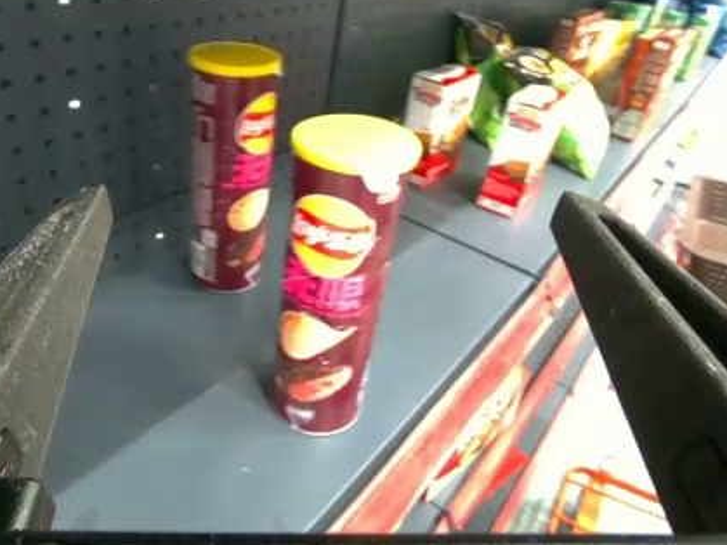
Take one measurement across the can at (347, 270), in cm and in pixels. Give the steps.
Real size ≈ 21.7 cm
Edge pixels: (336, 431), (358, 115)
Apparent size = sqrt((358 - 336)^2 + (431 - 115)^2) = 317 px
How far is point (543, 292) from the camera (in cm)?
58.2
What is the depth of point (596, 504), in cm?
136.6
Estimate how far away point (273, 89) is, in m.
0.488
